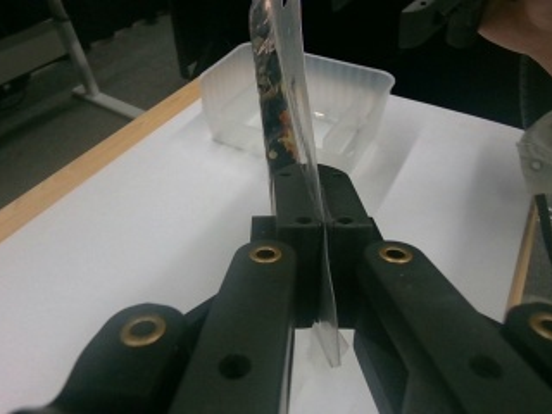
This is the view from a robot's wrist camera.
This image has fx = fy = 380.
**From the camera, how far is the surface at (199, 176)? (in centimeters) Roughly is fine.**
50 cm.

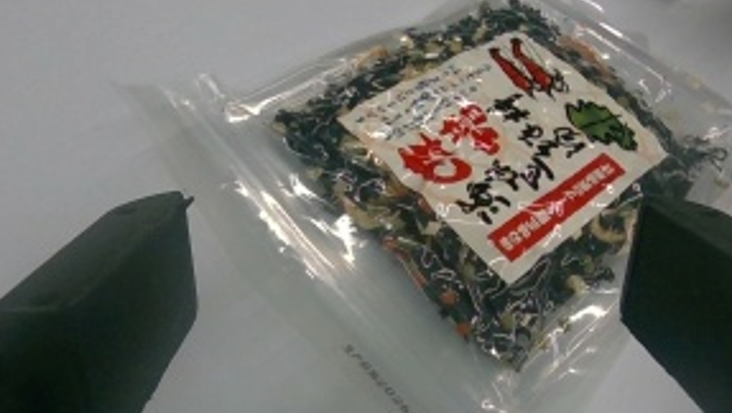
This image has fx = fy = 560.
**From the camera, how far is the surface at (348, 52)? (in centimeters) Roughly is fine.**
27 cm.

